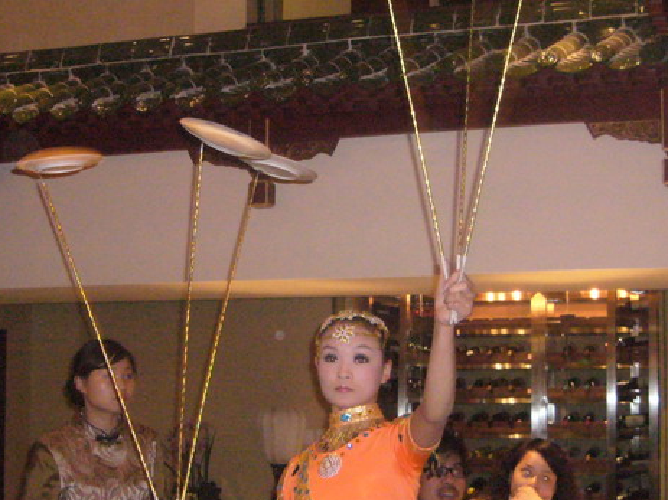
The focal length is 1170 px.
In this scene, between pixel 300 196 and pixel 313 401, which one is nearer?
pixel 300 196

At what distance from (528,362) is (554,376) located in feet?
0.56

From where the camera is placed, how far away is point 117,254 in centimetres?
564

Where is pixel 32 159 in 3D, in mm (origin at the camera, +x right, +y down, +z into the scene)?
(-781, -234, 3066)

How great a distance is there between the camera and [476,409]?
22.6ft

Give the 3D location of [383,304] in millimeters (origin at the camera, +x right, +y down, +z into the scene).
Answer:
(287, 321, 6829)

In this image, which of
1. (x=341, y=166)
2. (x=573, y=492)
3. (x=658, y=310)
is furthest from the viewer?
(x=658, y=310)

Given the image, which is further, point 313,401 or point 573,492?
point 313,401

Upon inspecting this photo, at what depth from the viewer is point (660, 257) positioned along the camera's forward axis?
474 centimetres

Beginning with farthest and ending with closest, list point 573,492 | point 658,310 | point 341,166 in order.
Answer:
point 658,310 > point 341,166 > point 573,492

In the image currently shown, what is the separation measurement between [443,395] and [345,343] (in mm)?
458

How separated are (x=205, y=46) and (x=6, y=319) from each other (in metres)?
2.40

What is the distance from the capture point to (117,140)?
5.61 m

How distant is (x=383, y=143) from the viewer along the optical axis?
5.26m

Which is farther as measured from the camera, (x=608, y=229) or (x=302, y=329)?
(x=302, y=329)

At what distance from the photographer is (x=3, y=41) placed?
6.83 metres

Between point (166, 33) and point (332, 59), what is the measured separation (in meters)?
1.80

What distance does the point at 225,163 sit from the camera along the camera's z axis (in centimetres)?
535

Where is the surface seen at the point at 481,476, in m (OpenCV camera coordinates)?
(0.86, 1.33, 6.82)

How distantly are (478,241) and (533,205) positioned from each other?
0.28 m

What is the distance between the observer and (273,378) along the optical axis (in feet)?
21.4

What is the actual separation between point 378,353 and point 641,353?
13.5 feet

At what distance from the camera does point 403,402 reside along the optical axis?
681cm
